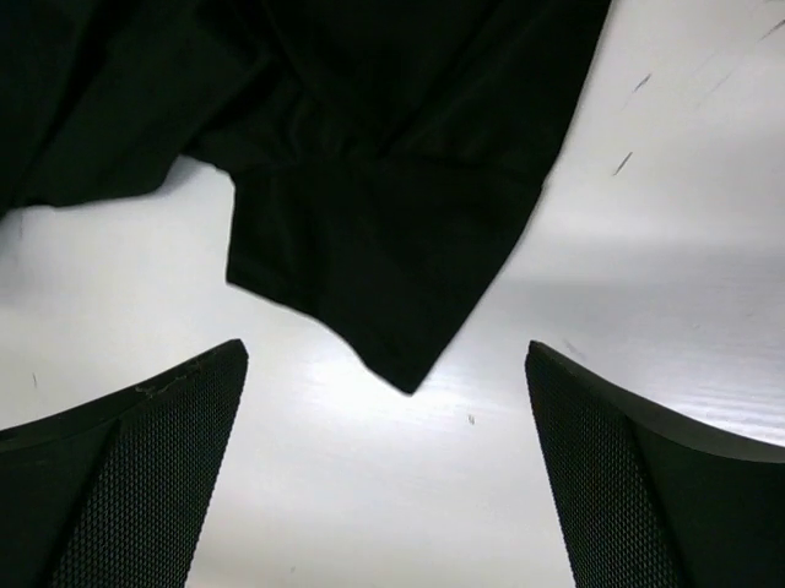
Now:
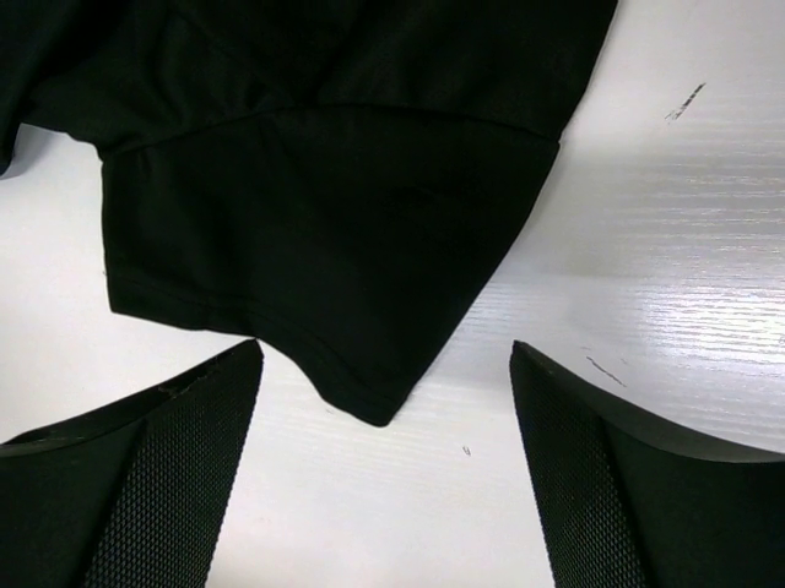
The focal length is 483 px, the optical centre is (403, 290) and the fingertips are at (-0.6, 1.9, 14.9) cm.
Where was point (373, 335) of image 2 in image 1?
[408, 318]
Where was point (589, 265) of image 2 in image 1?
[560, 274]
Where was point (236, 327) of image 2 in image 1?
[307, 309]
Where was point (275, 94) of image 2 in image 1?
[364, 146]
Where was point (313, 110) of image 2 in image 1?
[386, 159]
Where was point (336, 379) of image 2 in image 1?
[376, 351]
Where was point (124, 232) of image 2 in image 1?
[242, 231]
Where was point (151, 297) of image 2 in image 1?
[255, 276]
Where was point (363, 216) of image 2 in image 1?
[409, 231]
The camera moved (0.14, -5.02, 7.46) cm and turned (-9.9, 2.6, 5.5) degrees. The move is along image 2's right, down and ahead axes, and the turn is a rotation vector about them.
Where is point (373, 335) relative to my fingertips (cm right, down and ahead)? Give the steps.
In image 1: (408, 318)
Lens distortion: small
With the camera's turn undone = (408, 318) rotated by (9.9, -2.6, -5.5) degrees = (385, 235)
Shift in y = 235 − 335 = -100 px
Pixels from centre = 235 − 290 = -55 px
Depth = (focal length × move down − pixels from centre × move ahead) / shift = (483 × (-5.02) − (-55) × 7.46) / (-100) = (-2424.66 − (-410.3)) / (-100) = -2014.36 / (-100) = 20.1 cm
Right of the camera = (x − centre x) × depth / focal length = (373 − 403) × 20.1 / 483 = -1.2 cm
Down from the camera = (y − centre y) × depth / focal length = (335 − 290) × 20.1 / 483 = 1.9 cm
From the fingertips = (right, down, depth) − fingertips = (-1.2, 1.9, 20.1) − (-0.6, 1.9, 14.9) = (-0.6, 0.0, 5.2) cm
Between the fingers? no
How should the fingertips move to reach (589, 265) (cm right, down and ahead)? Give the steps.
In image 1: (560, 274)
Lens distortion: small
With the camera's turn undone = (560, 274) rotated by (9.9, -2.6, -5.5) degrees = (533, 176)
Shift in y = 176 − 265 = -89 px
Pixels from centre = 176 − 290 = -114 px
Depth = (focal length × move down − pixels from centre × move ahead) / shift = (483 × (-5.02) − (-114) × 7.46) / (-89) = (-2424.66 − (-850.44)) / (-89) = -1574.22 / (-89) = 17.7 cm
Right of the camera = (x − centre x) × depth / focal length = (589 − 403) × 17.7 / 483 = 6.8 cm
Down from the camera = (y − centre y) × depth / focal length = (265 − 290) × 17.7 / 483 = -0.9 cm
From the fingertips = (right, down, depth) − fingertips = (6.8, -0.9, 17.7) − (-0.6, 1.9, 14.9) = (7.4, -2.8, 2.8) cm
Between the fingers? no
